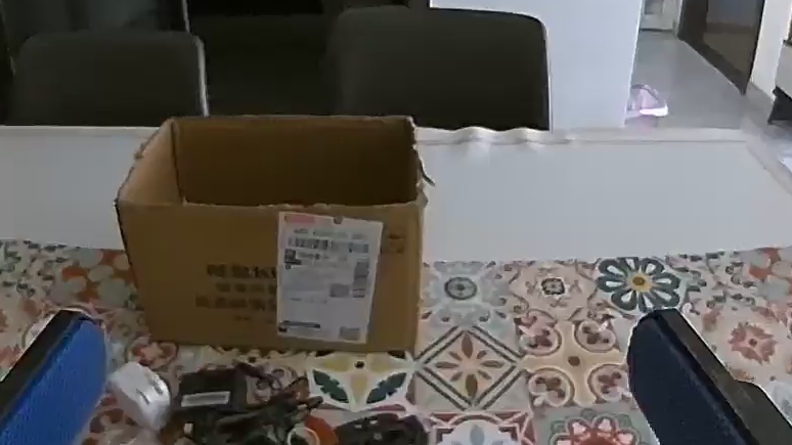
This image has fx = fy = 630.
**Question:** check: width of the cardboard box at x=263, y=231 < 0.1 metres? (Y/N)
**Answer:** N

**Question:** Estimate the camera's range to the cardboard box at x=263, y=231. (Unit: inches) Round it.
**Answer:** Approximately 18 inches

